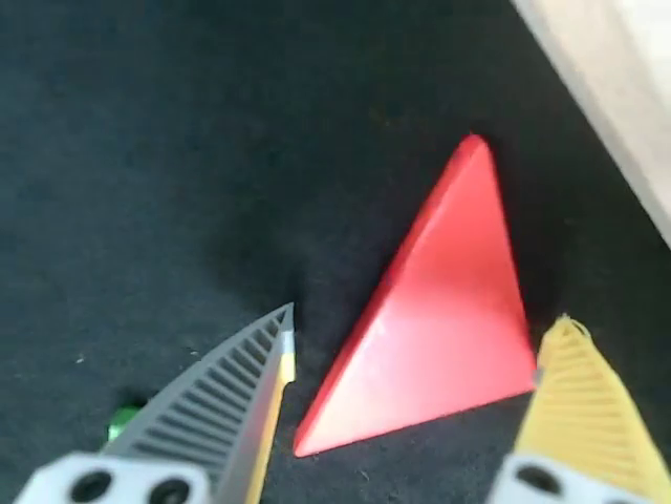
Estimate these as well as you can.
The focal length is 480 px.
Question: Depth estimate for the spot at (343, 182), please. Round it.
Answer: 0.11m

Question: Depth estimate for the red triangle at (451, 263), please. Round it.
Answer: 0.11m

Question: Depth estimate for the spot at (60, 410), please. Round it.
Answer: 0.13m

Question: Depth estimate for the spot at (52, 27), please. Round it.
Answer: 0.09m

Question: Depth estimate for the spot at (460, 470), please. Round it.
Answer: 0.14m

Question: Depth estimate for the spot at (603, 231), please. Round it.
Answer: 0.11m

